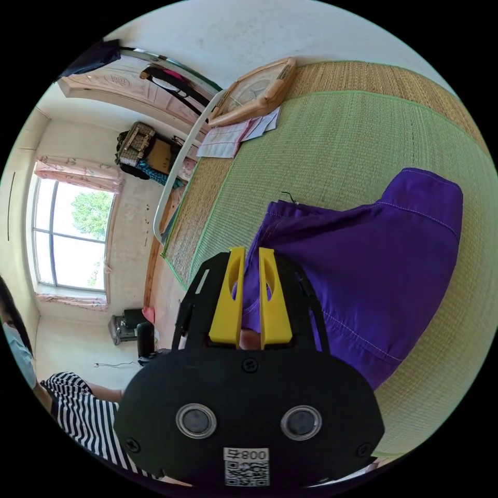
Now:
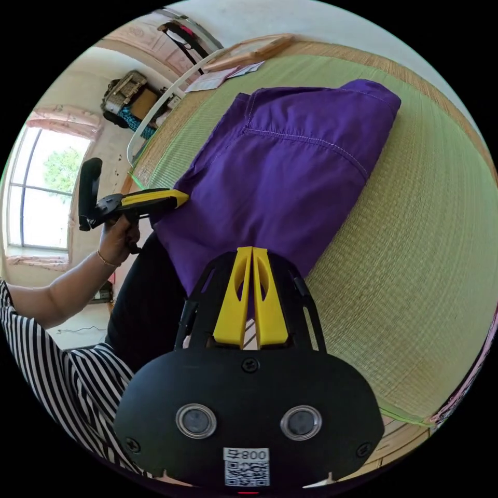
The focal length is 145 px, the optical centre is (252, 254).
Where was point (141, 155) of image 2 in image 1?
[170, 236]
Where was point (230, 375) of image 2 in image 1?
on the gripper
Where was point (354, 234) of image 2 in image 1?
[386, 388]
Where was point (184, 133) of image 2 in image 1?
[213, 231]
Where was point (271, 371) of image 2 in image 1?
on the gripper
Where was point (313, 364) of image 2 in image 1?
on the gripper
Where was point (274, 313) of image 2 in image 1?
moved
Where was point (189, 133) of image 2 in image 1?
[218, 234]
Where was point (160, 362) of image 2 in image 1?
on the gripper
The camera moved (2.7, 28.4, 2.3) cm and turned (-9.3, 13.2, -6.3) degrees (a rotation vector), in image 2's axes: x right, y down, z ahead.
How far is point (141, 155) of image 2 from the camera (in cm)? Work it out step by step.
In image 1: (170, 236)
Lens distortion: too large to triangulate
Depth ~ 56.6 cm
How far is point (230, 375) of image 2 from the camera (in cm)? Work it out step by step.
In image 1: it moves with the camera, so can't triangulate
Depth ~ 4.2 cm
